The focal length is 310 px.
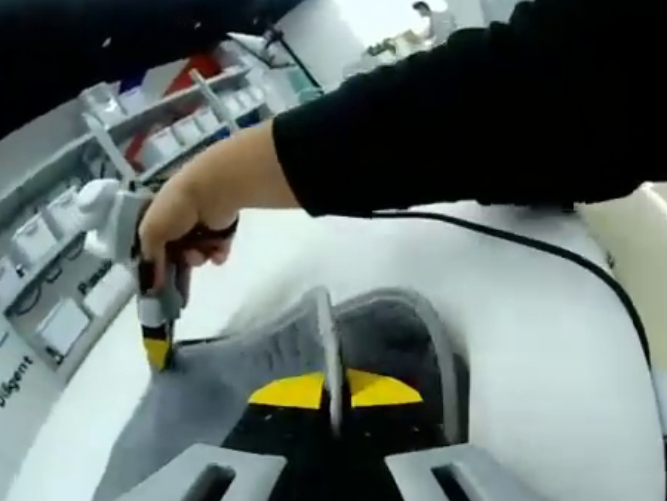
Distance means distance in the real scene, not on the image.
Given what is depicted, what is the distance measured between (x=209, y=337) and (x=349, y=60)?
5363 mm

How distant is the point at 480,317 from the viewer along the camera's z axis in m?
0.166

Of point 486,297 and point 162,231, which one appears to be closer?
point 486,297

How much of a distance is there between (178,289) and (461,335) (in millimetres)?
251

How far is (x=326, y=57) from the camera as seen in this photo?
4628 mm

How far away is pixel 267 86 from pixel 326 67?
1129mm

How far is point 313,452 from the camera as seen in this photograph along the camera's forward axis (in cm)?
6.7

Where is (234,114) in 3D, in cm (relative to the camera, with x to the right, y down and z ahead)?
(-119.3, -162.6, 342.1)

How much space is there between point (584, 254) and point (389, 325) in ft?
0.423

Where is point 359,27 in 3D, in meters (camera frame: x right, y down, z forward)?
(0.438, -3.638, 4.211)

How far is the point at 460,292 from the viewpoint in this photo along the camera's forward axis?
0.625 feet

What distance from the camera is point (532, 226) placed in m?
0.189

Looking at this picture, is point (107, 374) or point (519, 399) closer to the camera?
point (519, 399)

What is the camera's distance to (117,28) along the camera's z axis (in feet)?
6.915

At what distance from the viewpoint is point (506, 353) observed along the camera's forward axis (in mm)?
138

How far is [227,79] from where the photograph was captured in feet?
11.434

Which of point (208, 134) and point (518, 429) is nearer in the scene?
point (518, 429)

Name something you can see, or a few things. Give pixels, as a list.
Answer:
- thin dark cable [547, 249]
